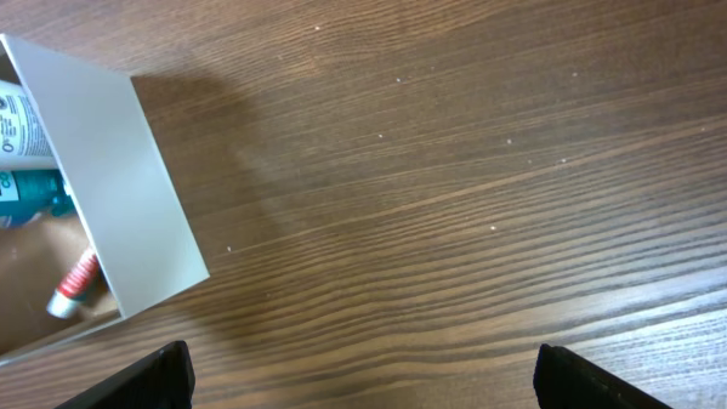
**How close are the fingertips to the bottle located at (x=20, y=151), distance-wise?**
approx. 10.6 inches

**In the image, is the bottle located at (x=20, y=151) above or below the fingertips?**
above

